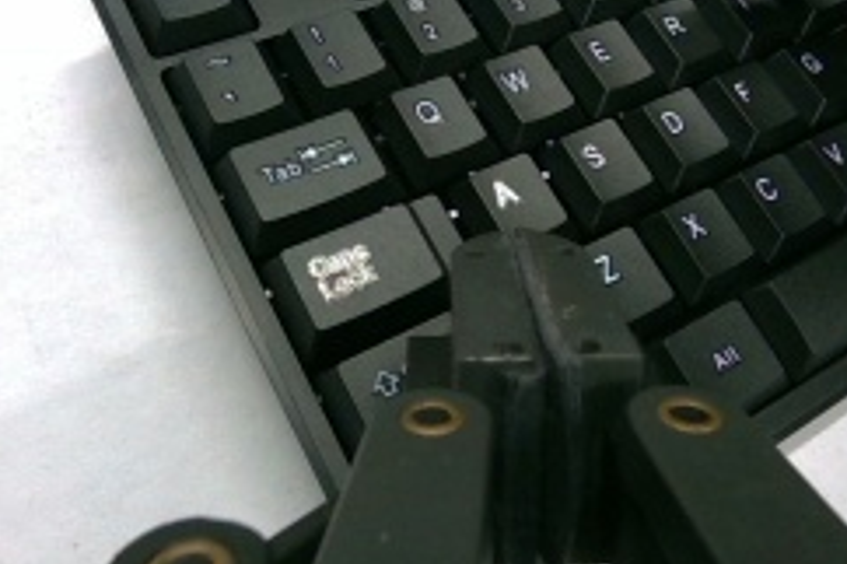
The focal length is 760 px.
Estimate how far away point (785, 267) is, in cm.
13.8
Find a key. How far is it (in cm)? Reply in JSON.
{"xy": [355, 282], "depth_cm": 11.5}
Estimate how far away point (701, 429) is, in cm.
6.6
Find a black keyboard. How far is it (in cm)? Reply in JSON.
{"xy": [509, 43], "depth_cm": 14.3}
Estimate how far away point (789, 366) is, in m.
0.129
